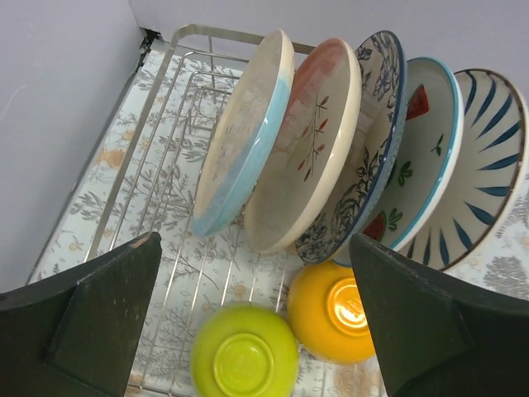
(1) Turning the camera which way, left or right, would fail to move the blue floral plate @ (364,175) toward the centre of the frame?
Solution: Left.
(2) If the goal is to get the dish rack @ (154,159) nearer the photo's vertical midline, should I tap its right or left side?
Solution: Left.
